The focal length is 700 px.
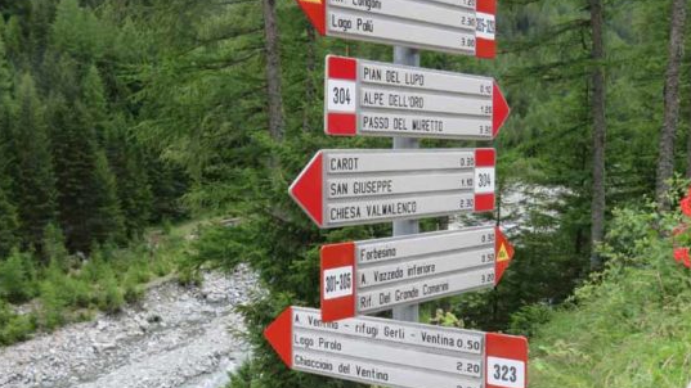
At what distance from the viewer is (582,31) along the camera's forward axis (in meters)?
13.2

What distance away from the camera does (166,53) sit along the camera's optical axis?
10.9m

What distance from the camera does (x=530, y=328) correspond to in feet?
30.4

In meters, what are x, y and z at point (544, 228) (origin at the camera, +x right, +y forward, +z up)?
(3.90, 13.93, -0.66)

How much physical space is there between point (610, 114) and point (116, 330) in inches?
684

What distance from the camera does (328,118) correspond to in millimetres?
2171

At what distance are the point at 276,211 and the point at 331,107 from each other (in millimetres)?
4166

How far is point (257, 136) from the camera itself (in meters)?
7.10

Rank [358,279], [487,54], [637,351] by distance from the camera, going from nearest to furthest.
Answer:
1. [358,279]
2. [487,54]
3. [637,351]

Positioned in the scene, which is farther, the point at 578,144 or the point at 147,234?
the point at 147,234

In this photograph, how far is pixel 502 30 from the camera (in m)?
14.0

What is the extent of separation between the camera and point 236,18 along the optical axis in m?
11.5

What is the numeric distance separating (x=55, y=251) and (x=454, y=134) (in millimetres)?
32288

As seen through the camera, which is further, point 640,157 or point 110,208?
point 110,208

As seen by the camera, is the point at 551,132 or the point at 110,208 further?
the point at 110,208

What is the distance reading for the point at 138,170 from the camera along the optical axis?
40580 mm

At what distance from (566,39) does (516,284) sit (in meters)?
4.82

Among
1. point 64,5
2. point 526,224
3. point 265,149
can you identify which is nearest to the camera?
point 265,149

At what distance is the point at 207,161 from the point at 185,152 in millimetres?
378

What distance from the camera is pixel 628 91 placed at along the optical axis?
14.8m

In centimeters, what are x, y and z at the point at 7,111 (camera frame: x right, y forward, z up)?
(-1904, 3888, 467)

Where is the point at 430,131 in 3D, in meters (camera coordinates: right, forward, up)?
(0.30, 2.50, 0.22)

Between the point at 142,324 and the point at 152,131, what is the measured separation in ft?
48.5
